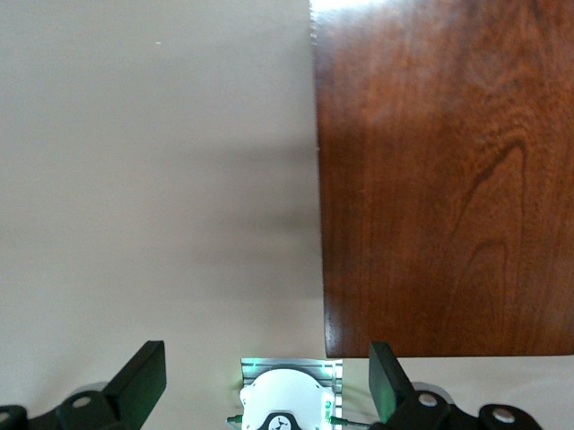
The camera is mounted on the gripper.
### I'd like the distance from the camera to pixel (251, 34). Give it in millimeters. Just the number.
436

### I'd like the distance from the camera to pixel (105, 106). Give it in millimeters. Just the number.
483

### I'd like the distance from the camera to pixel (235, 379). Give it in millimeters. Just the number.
697

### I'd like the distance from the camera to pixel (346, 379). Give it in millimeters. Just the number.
688

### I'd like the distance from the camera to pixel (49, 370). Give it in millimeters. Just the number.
721

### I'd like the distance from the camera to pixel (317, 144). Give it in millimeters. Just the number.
280

